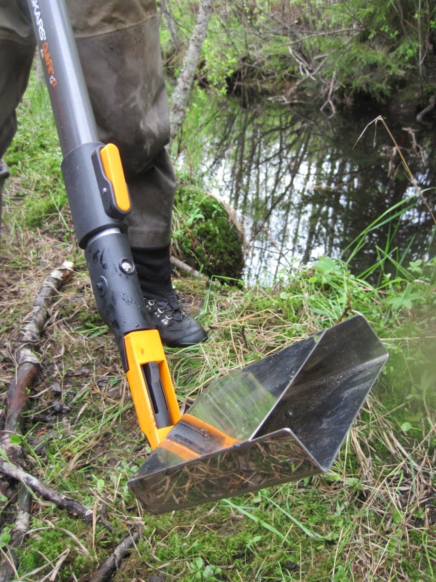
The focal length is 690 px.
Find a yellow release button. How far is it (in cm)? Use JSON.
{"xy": [116, 175], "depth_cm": 61.8}
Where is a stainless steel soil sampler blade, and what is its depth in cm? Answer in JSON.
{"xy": [266, 422], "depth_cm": 58.2}
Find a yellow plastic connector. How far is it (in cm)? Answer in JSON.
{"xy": [137, 384], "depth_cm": 58.4}
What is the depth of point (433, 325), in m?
0.749
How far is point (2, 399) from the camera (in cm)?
74.4
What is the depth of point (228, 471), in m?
0.521
